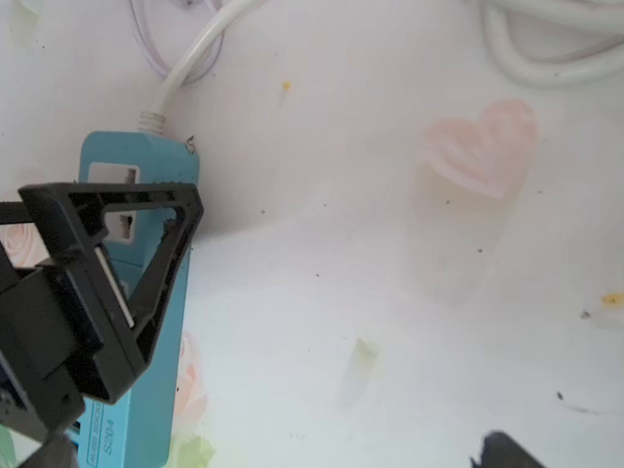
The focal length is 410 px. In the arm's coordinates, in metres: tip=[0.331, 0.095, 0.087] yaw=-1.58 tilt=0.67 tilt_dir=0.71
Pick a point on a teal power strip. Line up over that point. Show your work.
Teal power strip: pixel (123, 432)
Going straight down, the gripper lands at: (372, 355)
Offset right in the image ~ -0.104 m
Offset up in the image ~ -0.039 m
Image right, in the arm's axes = (cos(yaw), sin(yaw)) = (cos(-1.58), sin(-1.58)) = (-0.009, -1.000)
Image up, in the arm's axes = (-sin(yaw), cos(yaw)) = (1.000, -0.009)
Move = offset right * image right + offset up * image up = -0.104 * (-0.009, -1.000) + (-0.039) * (1.000, -0.009) = (-0.038, 0.104) m
Goal = tip + move = (0.331, 0.095) + (-0.038, 0.104) = (0.293, 0.199) m
Distance to move = sqrt((-0.038)**2 + 0.104**2) = 0.111 m
Lined up already (within 0.02 m)? 0.111 >= 0.02, so no
